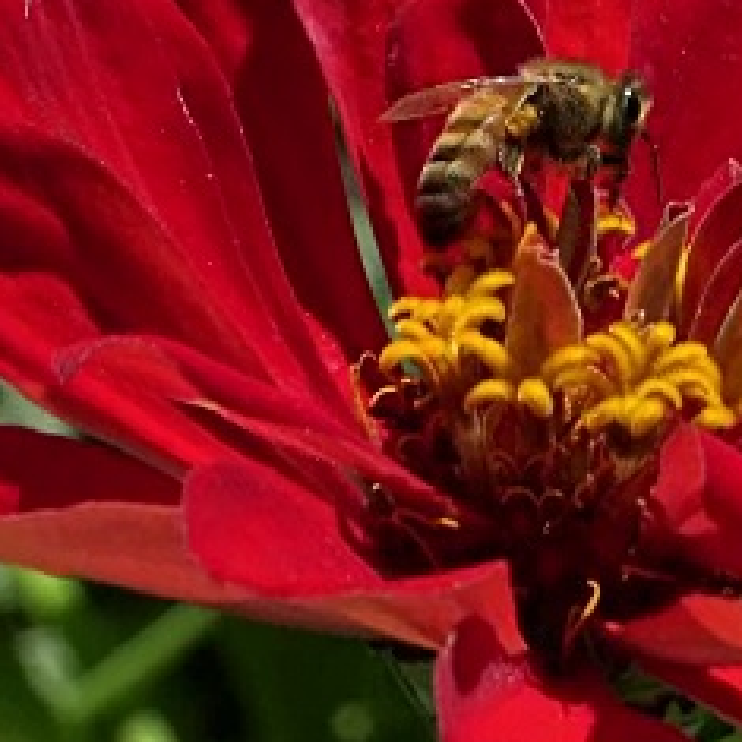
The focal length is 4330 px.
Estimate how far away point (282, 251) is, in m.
0.23
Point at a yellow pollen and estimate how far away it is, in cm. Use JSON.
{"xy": [588, 367], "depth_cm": 22.7}
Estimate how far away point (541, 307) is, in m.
0.23
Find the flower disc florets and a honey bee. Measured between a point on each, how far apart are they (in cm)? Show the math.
Flower disc florets: at (579, 389), depth ≈ 22.6 cm
Honey bee: at (519, 134), depth ≈ 22.3 cm
Gap in the image plane ≈ 1.4 cm
Depth gap = 22.6 − 22.3 = 0.3 cm
Distance = √(gap in the image plane² + depth gap²) = √(1.4² + 0.3²) = 1.4 cm
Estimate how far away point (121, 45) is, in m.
0.21
